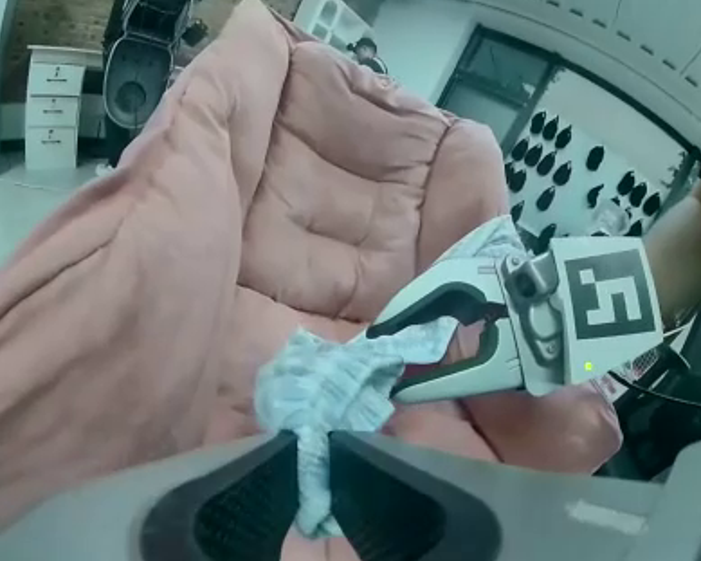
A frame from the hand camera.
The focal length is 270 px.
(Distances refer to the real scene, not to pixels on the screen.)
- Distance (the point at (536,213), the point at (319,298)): 293.6 cm
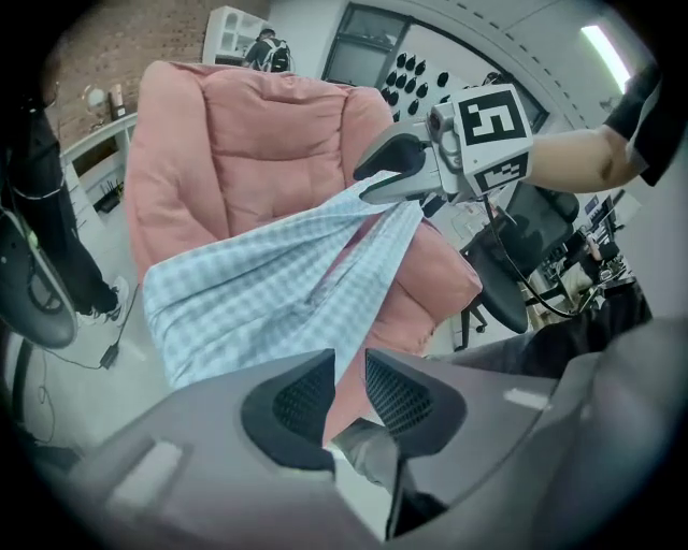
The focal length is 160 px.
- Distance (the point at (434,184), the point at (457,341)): 119.8 cm
